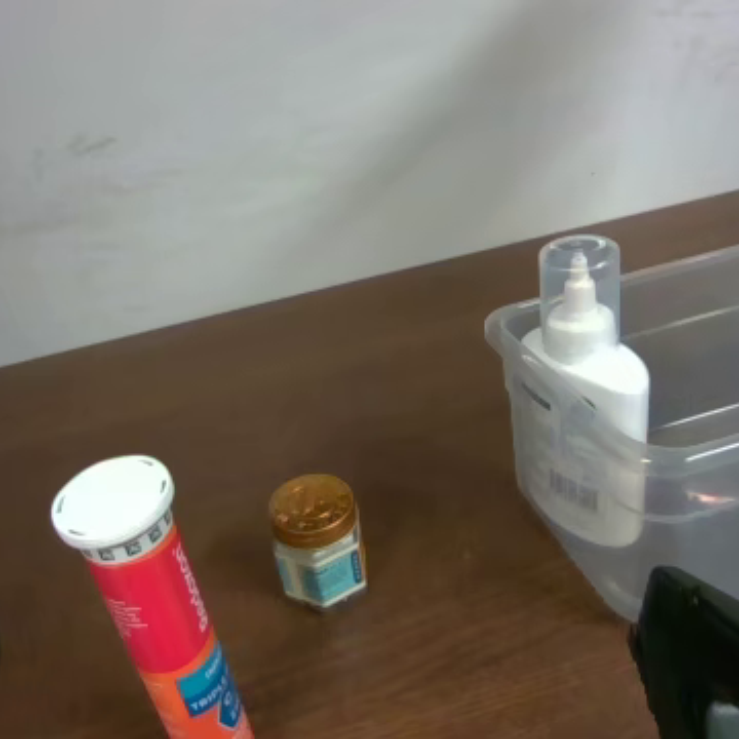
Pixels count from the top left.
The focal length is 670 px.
Operator: Which way along the image's horizontal axis does the white cap at (118, 495) need to go to meet the white bottle? Reply with left or right.
Robot: right
Operator: For the white bottle to reach the white cap at (118, 495), which depth direction relative to the camera is needed: farther or closer?
Robot: closer
Operator: Which way along the image's horizontal axis does the white cap at (118, 495) need to go to meet the small amber jar? Reply with left or right.
Robot: right
Operator: If the gripper were moved 6.8 cm forward, would its fingertips stop short of the small amber jar?
Robot: Yes
